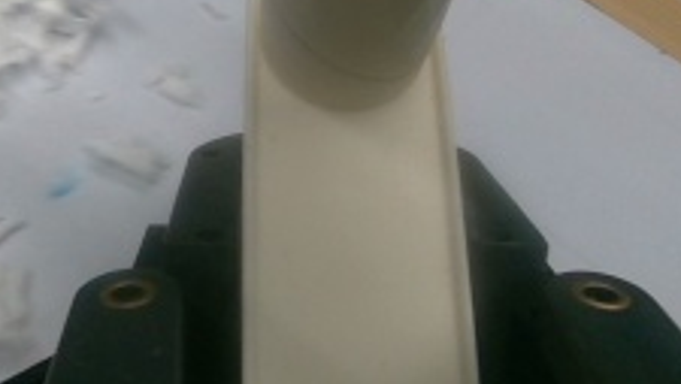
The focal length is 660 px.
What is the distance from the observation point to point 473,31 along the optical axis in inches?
12.37

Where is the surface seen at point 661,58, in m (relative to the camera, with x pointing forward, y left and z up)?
(0.342, -0.159, 0.067)

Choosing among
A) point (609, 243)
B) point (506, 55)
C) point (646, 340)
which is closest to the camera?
point (646, 340)

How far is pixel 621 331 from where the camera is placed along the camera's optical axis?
2.71 inches

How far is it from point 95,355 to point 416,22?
55mm

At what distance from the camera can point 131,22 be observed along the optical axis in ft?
0.850

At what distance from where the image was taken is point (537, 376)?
0.249 ft

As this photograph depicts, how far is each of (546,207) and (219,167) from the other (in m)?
0.194

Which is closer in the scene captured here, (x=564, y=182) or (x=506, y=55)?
(x=564, y=182)

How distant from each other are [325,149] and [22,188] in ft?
0.508

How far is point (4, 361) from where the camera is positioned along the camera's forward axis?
0.575ft

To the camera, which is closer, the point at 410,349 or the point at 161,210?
the point at 410,349

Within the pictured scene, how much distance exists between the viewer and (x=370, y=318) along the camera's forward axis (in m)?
0.078

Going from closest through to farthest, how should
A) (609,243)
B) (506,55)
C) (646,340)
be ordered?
(646,340) < (609,243) < (506,55)

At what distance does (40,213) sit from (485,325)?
0.543 ft

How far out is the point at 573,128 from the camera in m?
0.294

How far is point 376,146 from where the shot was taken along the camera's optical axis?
0.089 metres

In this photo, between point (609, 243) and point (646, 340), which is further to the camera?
point (609, 243)

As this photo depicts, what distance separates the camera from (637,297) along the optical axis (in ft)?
0.243

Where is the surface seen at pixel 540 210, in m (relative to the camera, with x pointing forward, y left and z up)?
(0.263, -0.076, -0.007)

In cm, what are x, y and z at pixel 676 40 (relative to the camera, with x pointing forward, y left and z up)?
(37.9, -18.4, 8.4)

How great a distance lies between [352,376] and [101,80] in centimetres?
19.8
